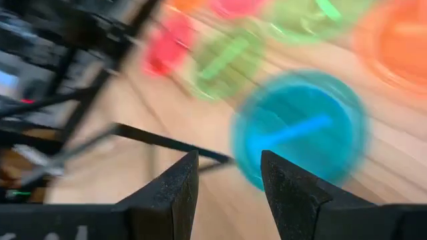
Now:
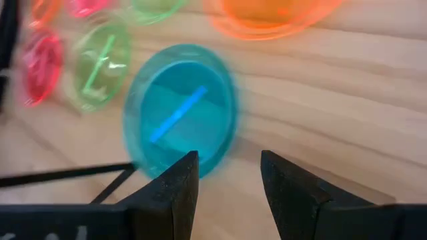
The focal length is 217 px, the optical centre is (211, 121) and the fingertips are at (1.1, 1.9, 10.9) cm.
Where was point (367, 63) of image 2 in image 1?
out of view
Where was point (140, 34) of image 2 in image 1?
[276, 48]
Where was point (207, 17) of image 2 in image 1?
[354, 55]
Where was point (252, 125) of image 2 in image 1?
[368, 171]
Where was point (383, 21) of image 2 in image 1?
out of view
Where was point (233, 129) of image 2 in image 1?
[348, 168]
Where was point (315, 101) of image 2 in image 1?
out of view
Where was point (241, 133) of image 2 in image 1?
[355, 173]
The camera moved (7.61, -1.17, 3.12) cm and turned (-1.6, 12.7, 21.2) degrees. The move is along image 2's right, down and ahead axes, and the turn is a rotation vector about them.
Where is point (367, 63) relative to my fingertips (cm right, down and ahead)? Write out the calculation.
Same point in image 1: out of view, so can't triangulate
Depth by eye ≈ 17.3 cm
Right of the camera ≈ 12.6 cm
Down from the camera ≈ -4.7 cm
Offset = (right, down, depth) - fingertips = (12.6, -4.7, 17.3) - (1.1, 1.9, 10.9) = (11.5, -6.6, 6.4) cm
If I closed now, would that point be between the fingertips? no
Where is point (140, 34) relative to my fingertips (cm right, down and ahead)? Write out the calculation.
Same point in image 1: (276, 48)
Lens distortion: small
Corrected for the turn = (276, 48) rotated by (1.6, -12.7, -21.2) degrees = (197, 34)
Parallax in x = 197 - 140 = 57 px
Pixels from centre = 197 - 211 = -14 px
Depth = (focal length · move right - pixels from centre · move ahead) / parallax = (217 · 7.61 - (-14) · 3.12) / 57 = (1651.37 - (-43.68)) / 57 = 1695.05 / 57 = 29.7 cm
Right of the camera ≈ -9.8 cm
Down from the camera ≈ -12.0 cm
Offset = (right, down, depth) - fingertips = (-9.8, -12.0, 29.7) - (1.1, 1.9, 10.9) = (-10.9, -13.9, 18.8) cm
If I closed now, would that point be between the fingertips? no
